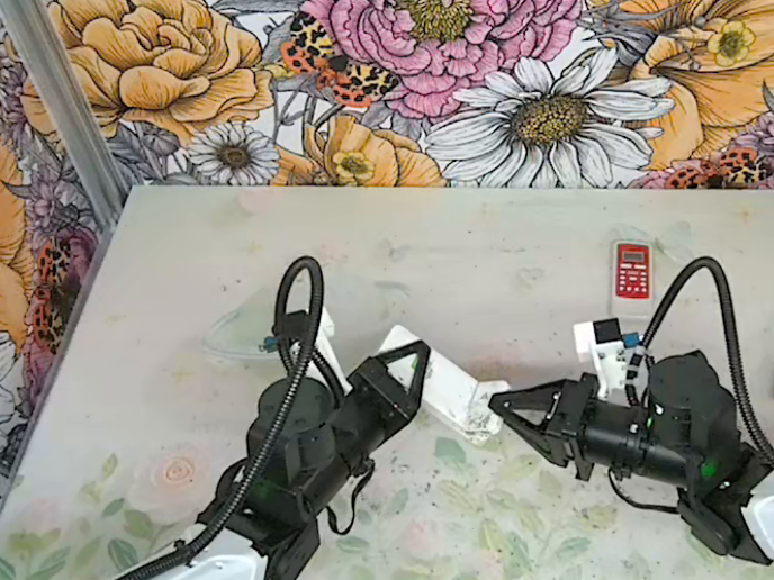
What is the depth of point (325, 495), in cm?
70.4
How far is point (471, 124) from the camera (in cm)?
117.3
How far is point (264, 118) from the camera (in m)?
1.171
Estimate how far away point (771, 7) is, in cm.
104.1
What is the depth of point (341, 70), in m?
1.107
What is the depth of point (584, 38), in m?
1.071
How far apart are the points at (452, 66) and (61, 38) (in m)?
0.488
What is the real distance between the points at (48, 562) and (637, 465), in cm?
62.8
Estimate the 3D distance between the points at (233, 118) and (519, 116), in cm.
39.1
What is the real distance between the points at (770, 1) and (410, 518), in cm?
74.2
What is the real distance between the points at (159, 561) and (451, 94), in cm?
74.3
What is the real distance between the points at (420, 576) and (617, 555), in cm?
20.8
